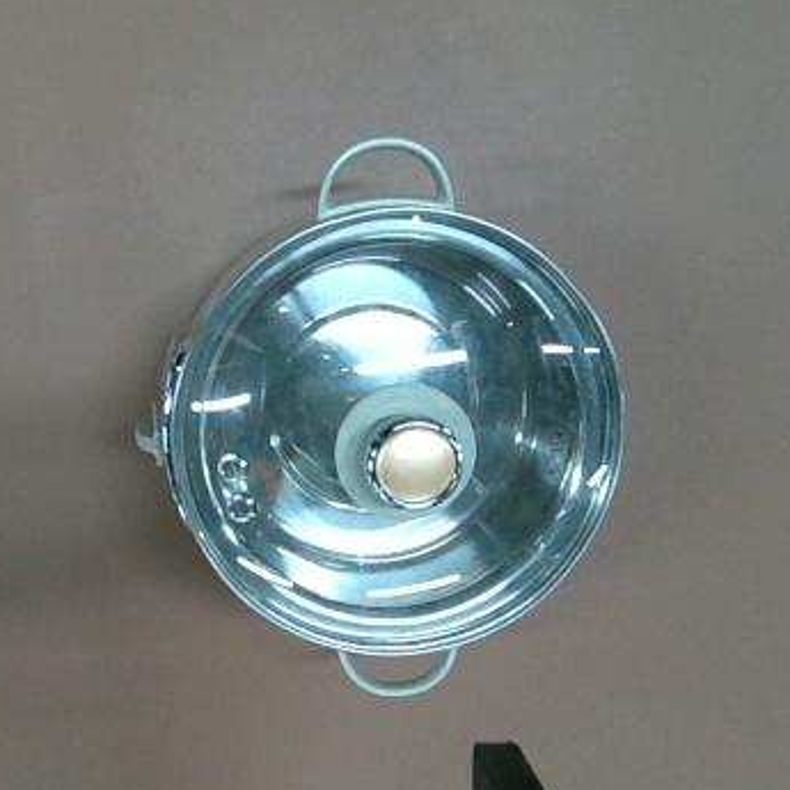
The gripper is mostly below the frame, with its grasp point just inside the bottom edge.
How far is the pot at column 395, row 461 laterally from where the fingertips are, in cm? Answer in JSON. Count right as positive. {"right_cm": 7.1}
how much further forward from fingertips to the pot
(Unit: cm) Answer in JSON. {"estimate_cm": 25.8}
Hand frame: the pot's up/down offset from the tool axis, in cm? Answer in JSON. Positive means down. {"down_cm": -1.9}
